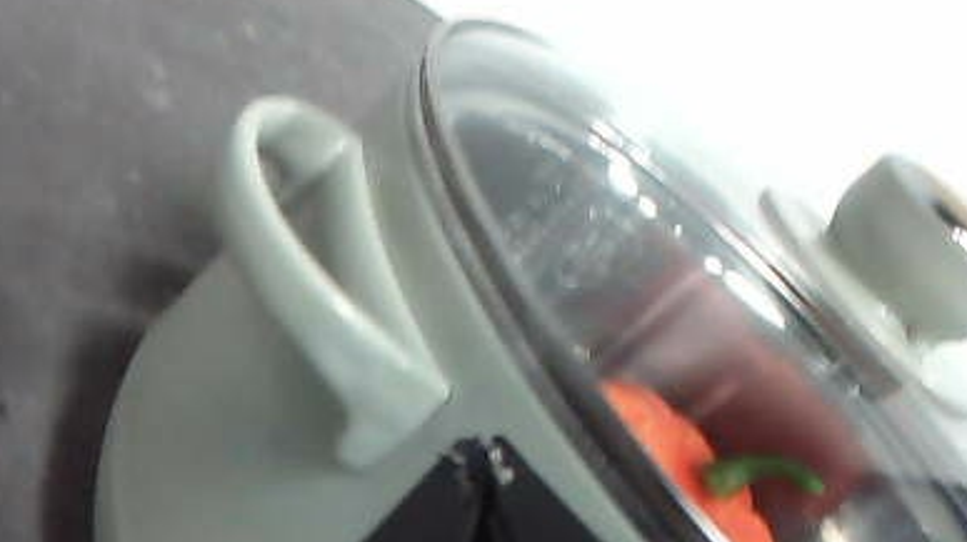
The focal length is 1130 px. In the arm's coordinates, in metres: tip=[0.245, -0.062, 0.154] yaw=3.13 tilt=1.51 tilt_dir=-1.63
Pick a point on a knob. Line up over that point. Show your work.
Knob: pixel (920, 246)
Going straight down, the gripper lands: below the image
Offset right in the image: about 0.094 m
Offset up in the image: about 0.125 m
Image right, in the arm's axes = (cos(yaw), sin(yaw)) = (cos(3.13), sin(3.13)) = (-1.000, 0.012)
Image up, in the arm's axes = (-sin(yaw), cos(yaw)) = (-0.012, -1.000)
Move = offset right * image right + offset up * image up = 0.094 * (-1.000, 0.012) + 0.125 * (-0.012, -1.000) = (-0.096, -0.124) m
New position = tip + move = (0.245, -0.062) + (-0.096, -0.124) = (0.149, -0.186) m
Length of the move = sqrt((-0.096)^2 + (-0.124)^2) = 0.157 m
Already lined up (within 0.02 m)? 0.157 >= 0.02, so no
